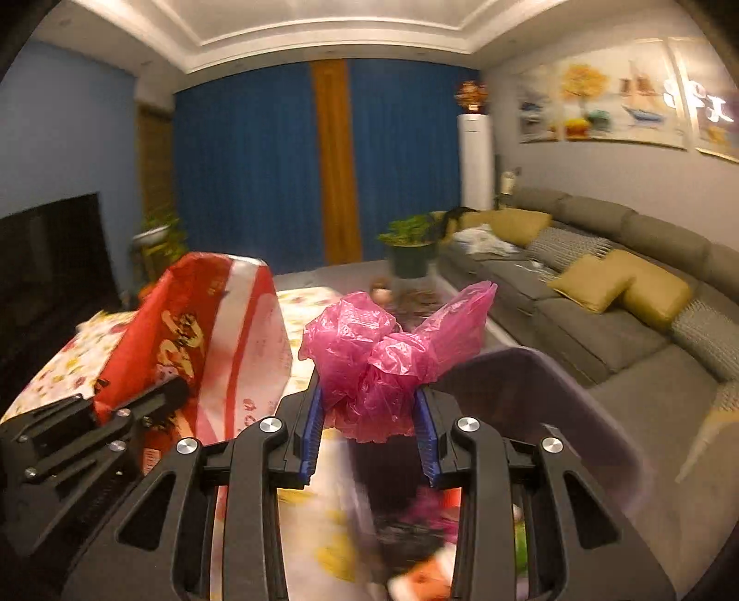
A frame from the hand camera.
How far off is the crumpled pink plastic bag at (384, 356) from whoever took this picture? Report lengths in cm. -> 9.3 centimetres
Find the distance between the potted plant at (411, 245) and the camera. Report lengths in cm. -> 116.4 centimetres
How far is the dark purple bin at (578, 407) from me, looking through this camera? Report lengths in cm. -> 20.2 centimetres
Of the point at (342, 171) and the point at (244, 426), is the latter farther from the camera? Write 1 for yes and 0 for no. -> 0
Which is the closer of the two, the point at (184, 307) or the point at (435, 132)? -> the point at (184, 307)
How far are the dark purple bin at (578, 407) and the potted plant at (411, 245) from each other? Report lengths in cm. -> 101.9 centimetres
